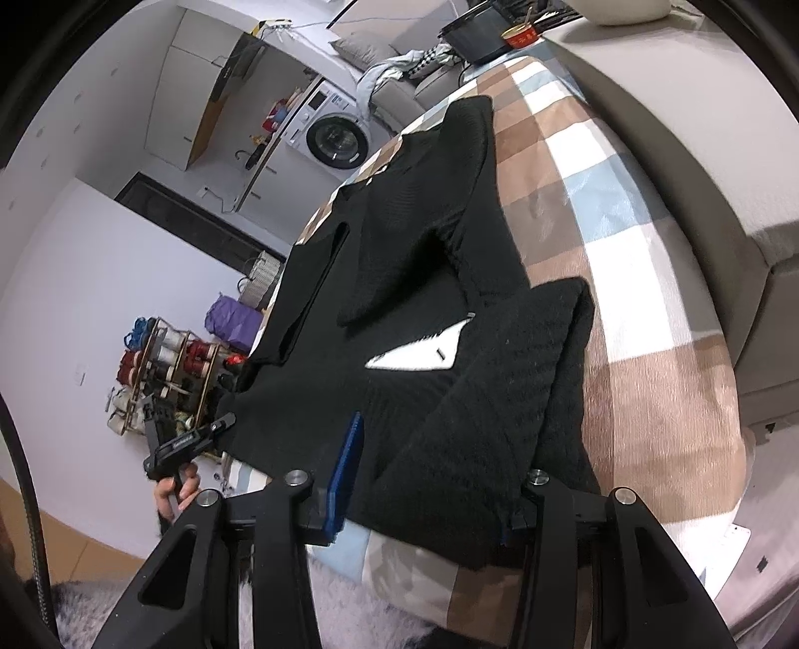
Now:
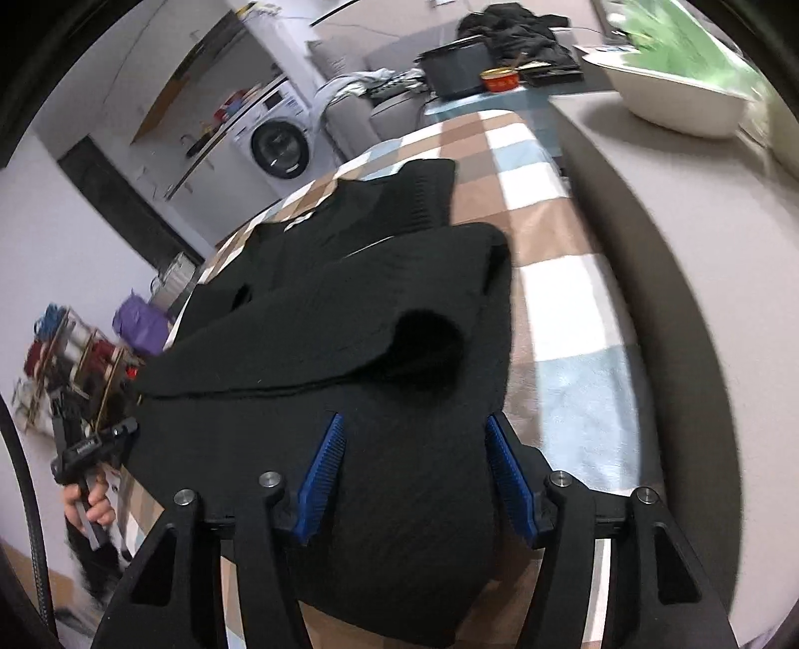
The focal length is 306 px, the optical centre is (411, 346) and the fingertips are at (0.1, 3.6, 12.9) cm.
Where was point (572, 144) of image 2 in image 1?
[565, 60]
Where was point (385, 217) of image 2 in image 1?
[448, 143]
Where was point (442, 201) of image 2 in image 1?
[486, 121]
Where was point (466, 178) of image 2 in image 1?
[501, 106]
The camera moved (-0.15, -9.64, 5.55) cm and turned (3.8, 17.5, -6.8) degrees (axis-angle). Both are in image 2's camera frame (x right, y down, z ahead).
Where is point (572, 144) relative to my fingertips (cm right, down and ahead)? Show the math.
Same point in image 1: (565, 60)
Lens distortion: too large to triangulate
Depth ≈ 16.9 cm
Right of the camera ≈ 12.2 cm
Down from the camera ≈ -15.3 cm
Offset = (right, down, depth) - fingertips = (12.2, -15.3, 16.9) - (0.1, 3.6, 12.9) = (12.1, -18.9, 4.0) cm
Is that point where the fingertips would close? no
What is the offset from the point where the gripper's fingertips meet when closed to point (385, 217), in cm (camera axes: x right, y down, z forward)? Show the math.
Same point in image 1: (448, 143)
Lens distortion: too large to triangulate
Depth ≈ 24.4 cm
Right of the camera ≈ -2.2 cm
Down from the camera ≈ -11.0 cm
Offset = (right, down, depth) - fingertips = (-2.2, -11.0, 24.4) - (0.1, 3.6, 12.9) = (-2.3, -14.6, 11.5) cm
Is that point where the fingertips would close? no
